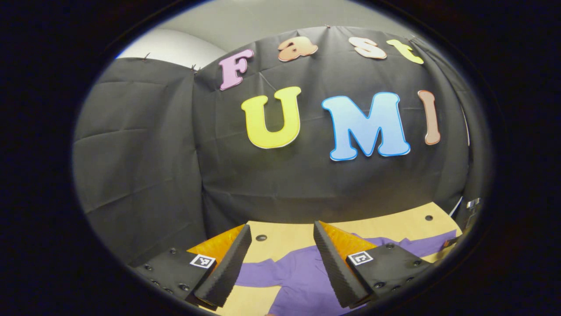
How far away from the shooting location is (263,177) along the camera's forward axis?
2.716ft

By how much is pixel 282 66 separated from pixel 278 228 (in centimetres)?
117.2

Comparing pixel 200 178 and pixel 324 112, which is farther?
pixel 200 178

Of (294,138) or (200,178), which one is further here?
(200,178)

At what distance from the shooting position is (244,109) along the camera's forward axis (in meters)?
0.87

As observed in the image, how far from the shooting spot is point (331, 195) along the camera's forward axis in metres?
0.68

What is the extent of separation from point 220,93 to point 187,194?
954 mm

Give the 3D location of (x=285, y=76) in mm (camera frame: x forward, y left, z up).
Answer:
(753, -29, 626)

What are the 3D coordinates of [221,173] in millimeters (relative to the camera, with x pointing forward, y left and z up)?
(954, 434, -100)

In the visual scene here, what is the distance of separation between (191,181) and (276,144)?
31.55 inches

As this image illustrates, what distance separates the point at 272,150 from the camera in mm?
800

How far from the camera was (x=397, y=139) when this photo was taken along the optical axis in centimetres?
50.2

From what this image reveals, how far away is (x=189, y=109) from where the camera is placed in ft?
3.46

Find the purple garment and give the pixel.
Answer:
(297, 277)

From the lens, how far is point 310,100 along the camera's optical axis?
0.70 meters

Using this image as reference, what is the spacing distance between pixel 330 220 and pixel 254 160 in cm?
60.3

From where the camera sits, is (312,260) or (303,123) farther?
(303,123)

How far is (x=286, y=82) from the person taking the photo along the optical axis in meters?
0.75
